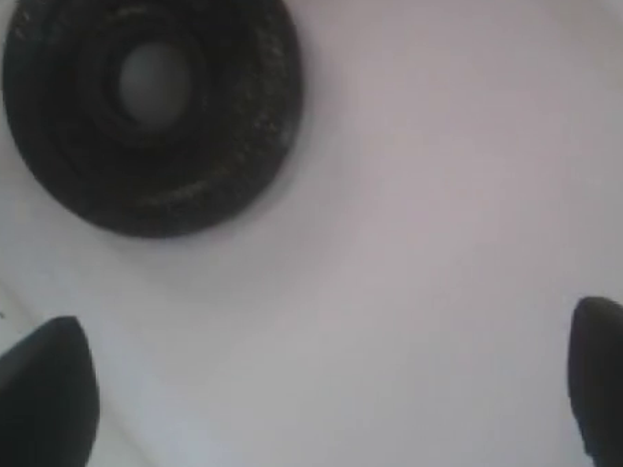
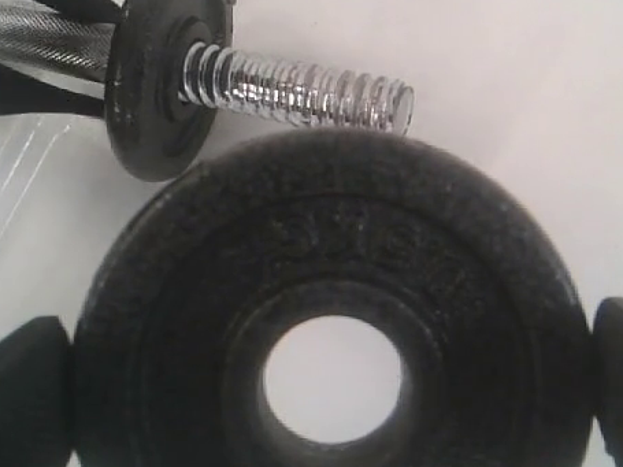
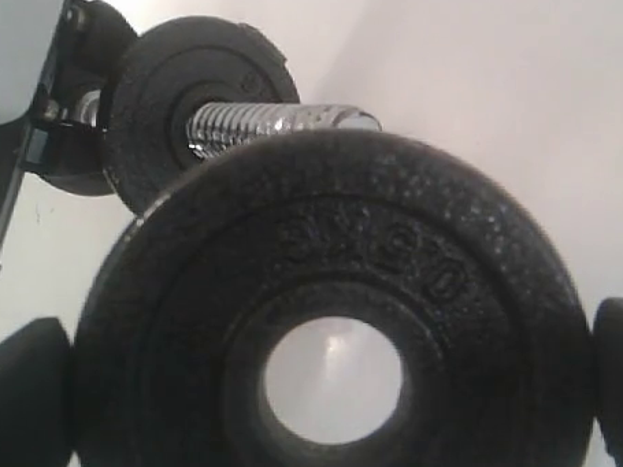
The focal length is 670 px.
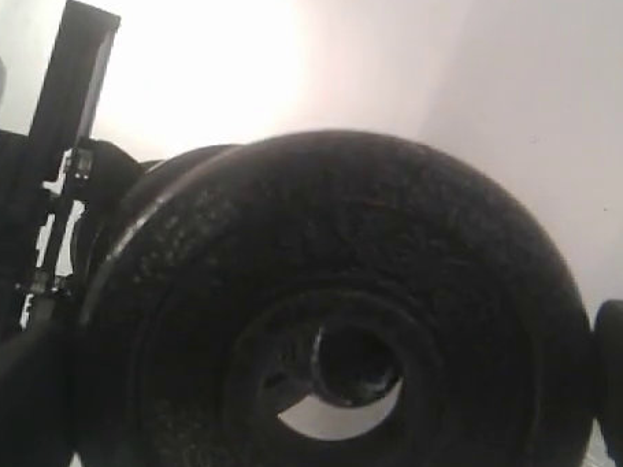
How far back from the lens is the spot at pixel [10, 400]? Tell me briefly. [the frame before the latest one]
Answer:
Approximately 84 millimetres.
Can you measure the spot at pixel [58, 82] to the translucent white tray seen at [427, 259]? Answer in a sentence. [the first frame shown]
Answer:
It comes to 131 millimetres.
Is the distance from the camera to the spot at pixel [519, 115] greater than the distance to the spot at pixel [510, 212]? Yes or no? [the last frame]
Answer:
yes
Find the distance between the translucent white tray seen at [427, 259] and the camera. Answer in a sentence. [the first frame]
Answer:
Its depth is about 205 millimetres.
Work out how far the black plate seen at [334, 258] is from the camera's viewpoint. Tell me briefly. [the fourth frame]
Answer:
Maybe 94 millimetres.
